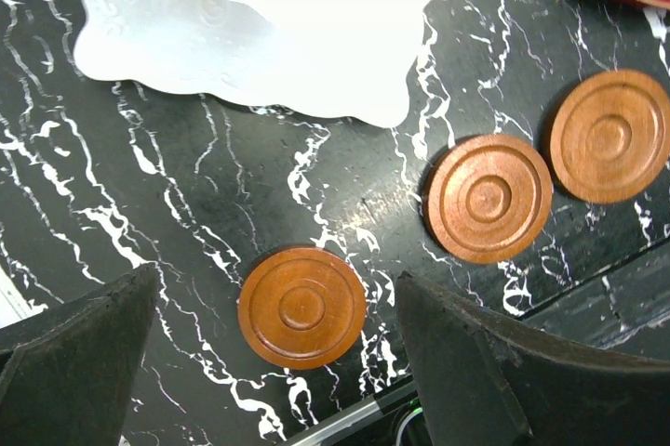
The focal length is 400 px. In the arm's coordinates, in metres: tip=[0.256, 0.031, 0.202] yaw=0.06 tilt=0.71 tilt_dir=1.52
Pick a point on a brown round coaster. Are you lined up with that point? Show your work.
Brown round coaster: pixel (302, 304)
Spot straight below the gripper: (257, 209)
Gap right in the image ~ 0.038 m
Gap up in the image ~ -0.081 m
Image right, in the arm's axes = (cos(yaw), sin(yaw)) = (cos(0.06), sin(0.06)) = (0.998, 0.060)
Image up, in the arm's axes = (-sin(yaw), cos(yaw)) = (-0.060, 0.998)
Move = gap right * image right + gap up * image up = 0.038 * (0.998, 0.060) + (-0.081) * (-0.060, 0.998) = (0.043, -0.079) m
Target = tip + move = (0.256, 0.031) + (0.043, -0.079) = (0.299, -0.048) m
Length of the move = sqrt(0.043**2 + (-0.079)**2) = 0.090 m
Lined up (within 0.02 m)? 0.090 >= 0.02, so no
